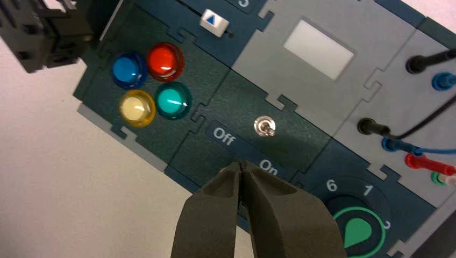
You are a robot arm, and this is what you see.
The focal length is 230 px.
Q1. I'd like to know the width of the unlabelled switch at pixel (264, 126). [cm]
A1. 1.8cm

